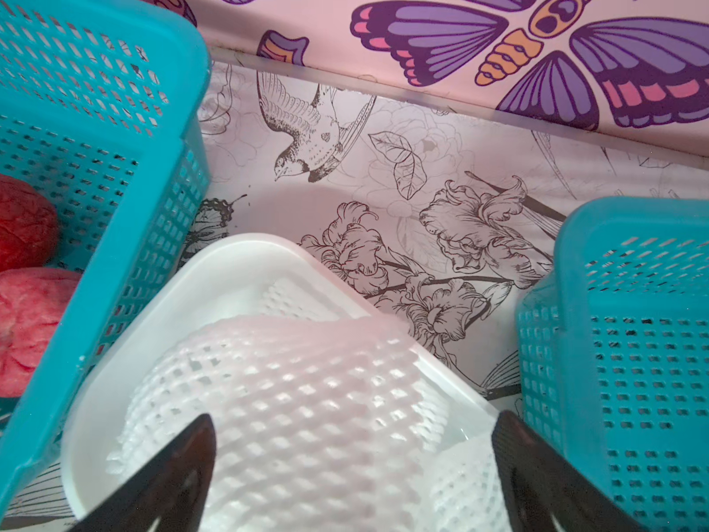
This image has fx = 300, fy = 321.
> Please report the distance between the lens and point column 605, row 142.
Around 282 mm
> How do point column 168, row 265 and the white tub near column 221, row 258 compare, which is closer to the camera?
The white tub near column 221, row 258
> Can you tell how far point column 494, row 191 is from the camera?
Around 261 mm
> From where this photo was taken, how far away is point column 297, row 228?
Around 246 mm
> Distance from camera to point column 456, row 246: does it exceed 120 mm? Answer yes or no.
Yes
> Please report the distance between the lens and point column 679, row 384.
Around 235 mm
> what is distance of point column 612, row 47 to the camera
Around 225 mm
